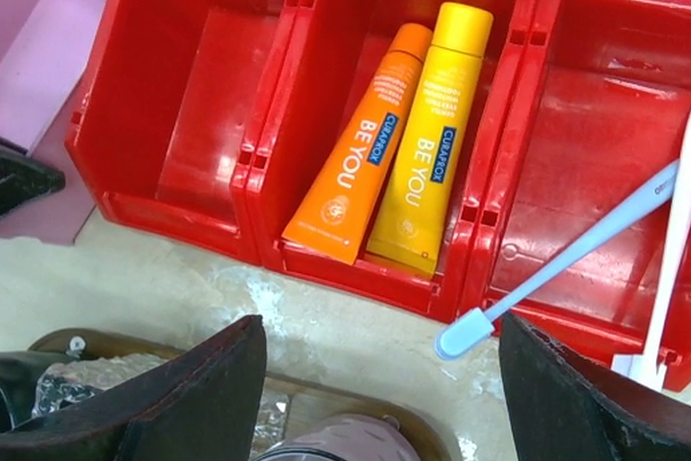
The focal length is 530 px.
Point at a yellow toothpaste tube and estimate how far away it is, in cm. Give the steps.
Pixel: (406, 237)
Opposite edges: (406, 127), (461, 144)
Span in pixels = √((461 − 406)² + (144 − 127)²) = 58 px
Real span ≈ 3.2 cm
Distance from the camera = focal length × real span ÷ span in pixels = 530 × 3.2 ÷ 58 = 29.2 cm
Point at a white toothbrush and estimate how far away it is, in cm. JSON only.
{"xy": [644, 369], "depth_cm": 24.8}
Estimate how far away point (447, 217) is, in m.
0.329
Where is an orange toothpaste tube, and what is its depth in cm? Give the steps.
Pixel: (328, 224)
Opposite edges: (318, 250), (409, 24)
Span in pixels = √((409 − 318)² + (250 − 24)²) = 244 px
Real span ≈ 14.5 cm
Distance from the camera = focal length × real span ÷ span in pixels = 530 × 14.5 ÷ 244 = 31.5 cm
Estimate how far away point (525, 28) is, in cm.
25.0
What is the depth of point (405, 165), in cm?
30.1
